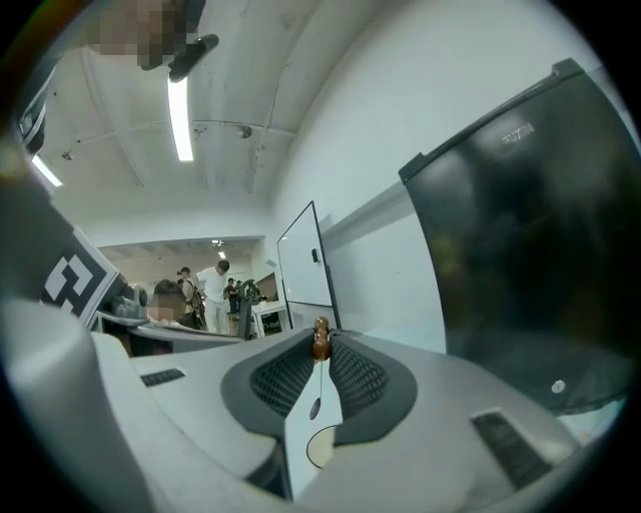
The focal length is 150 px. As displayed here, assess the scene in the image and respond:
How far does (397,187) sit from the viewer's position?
787 mm

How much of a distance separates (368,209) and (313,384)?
3.442ft

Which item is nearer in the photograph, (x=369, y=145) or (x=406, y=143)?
(x=406, y=143)

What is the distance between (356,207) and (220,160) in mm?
2554

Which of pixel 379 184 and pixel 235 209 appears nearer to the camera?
pixel 379 184

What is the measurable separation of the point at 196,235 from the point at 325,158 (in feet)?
8.35

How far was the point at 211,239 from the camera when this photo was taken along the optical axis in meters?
2.52

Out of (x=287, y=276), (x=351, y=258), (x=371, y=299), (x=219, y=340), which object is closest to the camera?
(x=219, y=340)

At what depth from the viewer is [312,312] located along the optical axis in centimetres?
207.4

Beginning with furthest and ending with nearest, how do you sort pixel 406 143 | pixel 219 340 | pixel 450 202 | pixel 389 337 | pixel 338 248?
pixel 338 248 → pixel 406 143 → pixel 389 337 → pixel 450 202 → pixel 219 340

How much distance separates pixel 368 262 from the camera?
1.17m

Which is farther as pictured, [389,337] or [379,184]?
[379,184]

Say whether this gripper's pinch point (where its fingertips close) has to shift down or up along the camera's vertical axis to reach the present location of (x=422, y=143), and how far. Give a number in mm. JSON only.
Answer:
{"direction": "up", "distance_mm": 606}

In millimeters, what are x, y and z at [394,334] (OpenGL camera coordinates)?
(318, -341, -575)

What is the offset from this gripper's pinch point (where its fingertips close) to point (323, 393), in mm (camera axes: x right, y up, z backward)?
(14, -325, -223)

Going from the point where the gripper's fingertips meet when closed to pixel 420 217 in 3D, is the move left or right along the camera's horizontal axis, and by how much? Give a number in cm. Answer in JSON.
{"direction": "right", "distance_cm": 18.1}

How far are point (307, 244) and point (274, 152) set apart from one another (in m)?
1.76

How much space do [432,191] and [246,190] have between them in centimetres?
347.0

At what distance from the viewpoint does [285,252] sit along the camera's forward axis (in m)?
1.90

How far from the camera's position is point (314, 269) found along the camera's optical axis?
4.196 ft

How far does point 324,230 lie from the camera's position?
140.2 centimetres

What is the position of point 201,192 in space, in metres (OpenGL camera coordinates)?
(-2.360, 1.245, -2.433)

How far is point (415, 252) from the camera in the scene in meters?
0.83

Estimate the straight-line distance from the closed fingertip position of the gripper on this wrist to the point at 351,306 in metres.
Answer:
1.38

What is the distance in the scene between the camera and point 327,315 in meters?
1.75

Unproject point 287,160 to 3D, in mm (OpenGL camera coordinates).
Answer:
(-497, 1445, -2066)

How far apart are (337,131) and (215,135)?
177.6 cm
